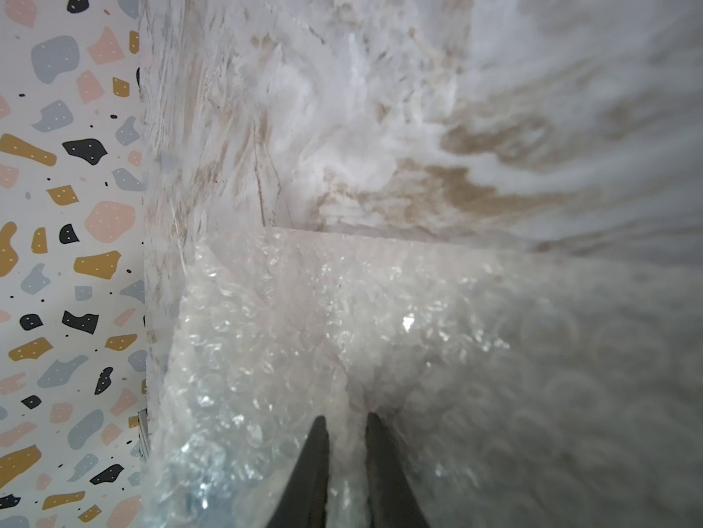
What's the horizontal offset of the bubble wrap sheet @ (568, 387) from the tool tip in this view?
It's 1.7 in right.
